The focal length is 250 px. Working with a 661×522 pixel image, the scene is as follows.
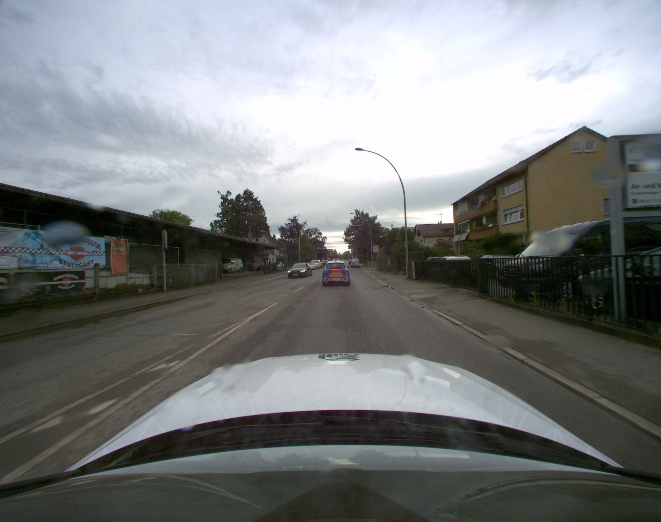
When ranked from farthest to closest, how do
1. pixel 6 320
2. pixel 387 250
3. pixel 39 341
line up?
pixel 387 250
pixel 6 320
pixel 39 341

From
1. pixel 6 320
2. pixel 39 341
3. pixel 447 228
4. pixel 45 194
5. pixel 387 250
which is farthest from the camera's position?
pixel 447 228

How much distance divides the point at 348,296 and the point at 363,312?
10.2 feet

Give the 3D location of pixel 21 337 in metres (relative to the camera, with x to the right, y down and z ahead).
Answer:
(-7.65, 1.89, 6.03)

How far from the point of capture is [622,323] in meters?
4.58

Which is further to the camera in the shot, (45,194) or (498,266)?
(45,194)

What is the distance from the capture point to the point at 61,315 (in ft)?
24.9

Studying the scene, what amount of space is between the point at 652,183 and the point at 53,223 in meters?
22.7

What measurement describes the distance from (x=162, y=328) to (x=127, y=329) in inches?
38.1

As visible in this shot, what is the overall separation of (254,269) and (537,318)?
1426 inches

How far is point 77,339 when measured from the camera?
5379 mm

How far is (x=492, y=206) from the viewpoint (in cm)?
2696

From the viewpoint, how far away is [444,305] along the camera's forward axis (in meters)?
7.86

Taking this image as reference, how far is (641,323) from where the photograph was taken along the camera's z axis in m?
4.44

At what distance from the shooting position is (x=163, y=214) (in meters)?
53.9

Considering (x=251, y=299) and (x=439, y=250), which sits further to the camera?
(x=439, y=250)

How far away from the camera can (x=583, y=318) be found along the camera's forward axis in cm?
509

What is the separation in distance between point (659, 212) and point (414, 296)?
6543 mm

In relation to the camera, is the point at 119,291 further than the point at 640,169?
Yes

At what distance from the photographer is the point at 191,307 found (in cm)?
903

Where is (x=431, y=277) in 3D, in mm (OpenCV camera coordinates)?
(5598, 1018, 14380)

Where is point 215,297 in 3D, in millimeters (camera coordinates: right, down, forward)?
(-5613, 1768, 11614)

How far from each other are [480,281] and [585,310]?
3.02 m
